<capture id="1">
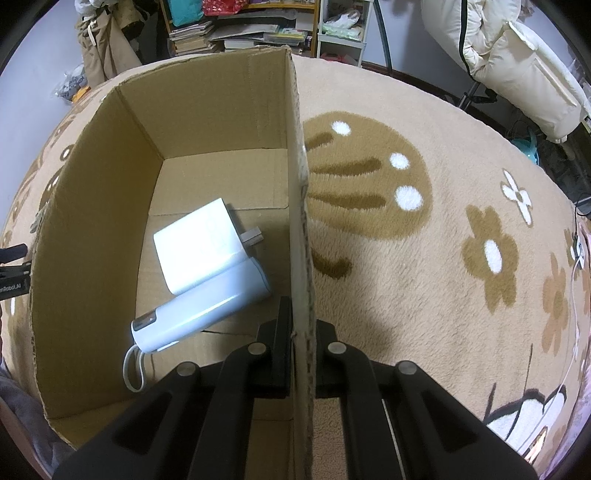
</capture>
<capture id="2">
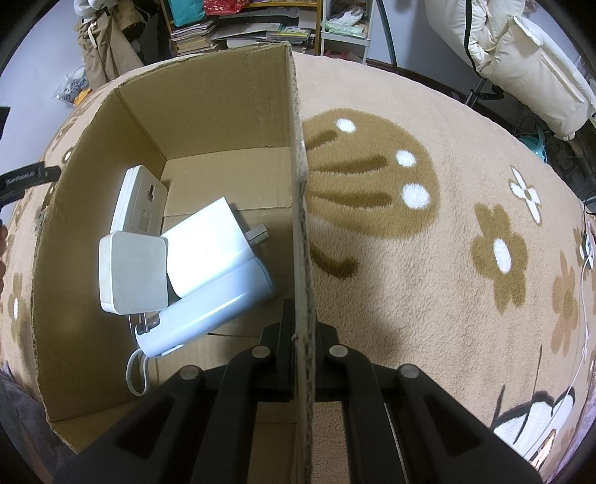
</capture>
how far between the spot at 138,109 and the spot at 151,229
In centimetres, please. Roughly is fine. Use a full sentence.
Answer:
The distance separating the spot at 138,109 and the spot at 151,229 is roughly 11 centimetres.
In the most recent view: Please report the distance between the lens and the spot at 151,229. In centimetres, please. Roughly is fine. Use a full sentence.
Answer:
The z-distance from the camera to the spot at 151,229 is 17 centimetres.
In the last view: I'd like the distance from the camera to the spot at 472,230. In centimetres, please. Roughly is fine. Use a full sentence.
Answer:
In camera coordinates, the spot at 472,230 has a depth of 18 centimetres.
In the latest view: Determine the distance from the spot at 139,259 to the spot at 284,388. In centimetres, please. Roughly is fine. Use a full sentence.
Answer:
The 3D distance between the spot at 139,259 and the spot at 284,388 comes to 12 centimetres.
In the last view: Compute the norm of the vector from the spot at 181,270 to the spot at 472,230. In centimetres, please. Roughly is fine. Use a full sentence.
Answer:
Measured point to point, the spot at 181,270 and the spot at 472,230 are 25 centimetres apart.
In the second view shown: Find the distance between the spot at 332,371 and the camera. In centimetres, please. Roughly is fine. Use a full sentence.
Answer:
From the look of it, the spot at 332,371 is 7 centimetres from the camera.
